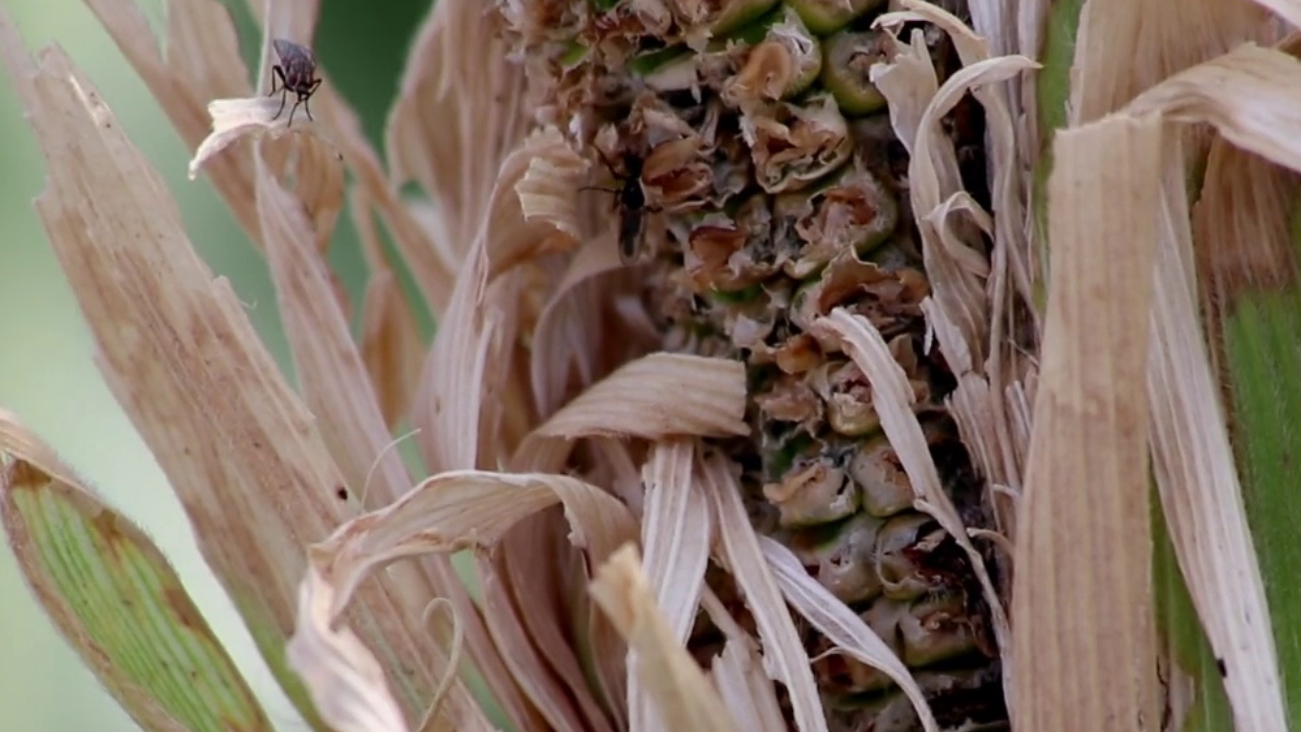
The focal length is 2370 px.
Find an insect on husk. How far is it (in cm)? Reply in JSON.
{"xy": [628, 202], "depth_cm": 21.1}
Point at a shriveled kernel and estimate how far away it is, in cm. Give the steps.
Pixel: (834, 220)
Opposite edges: (779, 249), (890, 192)
Size in pixels = √((890 − 779)² + (249 − 192)²) = 125 px
Physical size ≈ 1.0 cm
Distance from the camera = focal length × physical size ÷ size in pixels = 2370 × 1.0 ÷ 125 = 19.0 cm
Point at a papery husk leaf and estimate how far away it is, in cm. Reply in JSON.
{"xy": [167, 380], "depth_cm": 20.4}
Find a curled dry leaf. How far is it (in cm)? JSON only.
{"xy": [1222, 558], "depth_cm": 17.5}
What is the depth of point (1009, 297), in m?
0.19
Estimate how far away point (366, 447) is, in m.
0.22
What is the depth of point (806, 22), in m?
0.20
